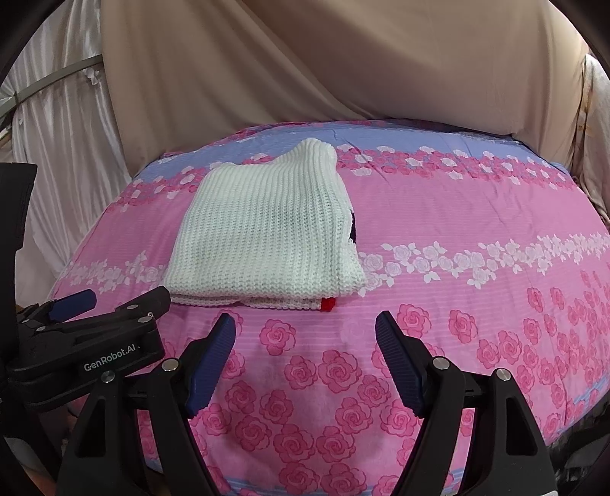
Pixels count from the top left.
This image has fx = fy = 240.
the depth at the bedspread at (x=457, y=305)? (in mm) 217 mm
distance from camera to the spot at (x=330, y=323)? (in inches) 8.9 in
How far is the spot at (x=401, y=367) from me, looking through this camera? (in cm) 8.3 cm
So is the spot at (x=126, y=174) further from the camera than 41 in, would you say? nope
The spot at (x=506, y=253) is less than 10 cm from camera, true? nope
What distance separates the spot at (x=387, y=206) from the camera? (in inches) 13.2 in
